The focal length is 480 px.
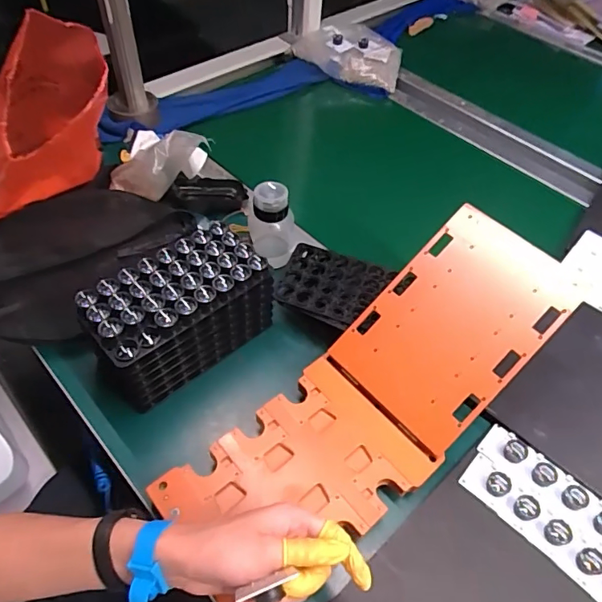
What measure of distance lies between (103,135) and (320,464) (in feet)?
2.244

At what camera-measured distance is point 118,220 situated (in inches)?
26.70

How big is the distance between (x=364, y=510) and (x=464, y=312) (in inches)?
8.89

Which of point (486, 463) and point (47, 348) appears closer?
point (486, 463)

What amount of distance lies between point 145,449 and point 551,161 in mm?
830

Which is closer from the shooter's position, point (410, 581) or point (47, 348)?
point (410, 581)

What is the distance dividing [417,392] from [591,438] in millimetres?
205

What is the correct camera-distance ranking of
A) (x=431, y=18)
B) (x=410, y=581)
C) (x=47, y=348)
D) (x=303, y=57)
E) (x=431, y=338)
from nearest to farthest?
1. (x=410, y=581)
2. (x=431, y=338)
3. (x=47, y=348)
4. (x=303, y=57)
5. (x=431, y=18)

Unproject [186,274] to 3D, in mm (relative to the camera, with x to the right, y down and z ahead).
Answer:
(-122, -29, 516)

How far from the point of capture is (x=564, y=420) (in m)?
0.536

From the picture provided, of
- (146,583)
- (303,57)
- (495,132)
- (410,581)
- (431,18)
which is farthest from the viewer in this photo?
(431,18)

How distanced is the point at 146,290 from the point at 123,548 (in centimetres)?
23.9

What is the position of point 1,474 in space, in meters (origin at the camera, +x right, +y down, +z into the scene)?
(-0.381, 0.221, 0.613)

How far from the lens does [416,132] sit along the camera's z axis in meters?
0.977

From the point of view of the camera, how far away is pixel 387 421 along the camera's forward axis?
1.674 feet

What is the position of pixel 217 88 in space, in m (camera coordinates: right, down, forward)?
(-0.168, -0.429, 0.976)

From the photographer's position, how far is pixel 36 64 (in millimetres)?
634

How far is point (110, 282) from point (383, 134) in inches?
27.29

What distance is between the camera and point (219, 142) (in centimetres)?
93.8

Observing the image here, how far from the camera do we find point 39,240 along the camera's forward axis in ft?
2.116

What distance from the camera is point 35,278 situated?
0.606 metres

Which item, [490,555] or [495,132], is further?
[495,132]

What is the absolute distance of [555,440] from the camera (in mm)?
525
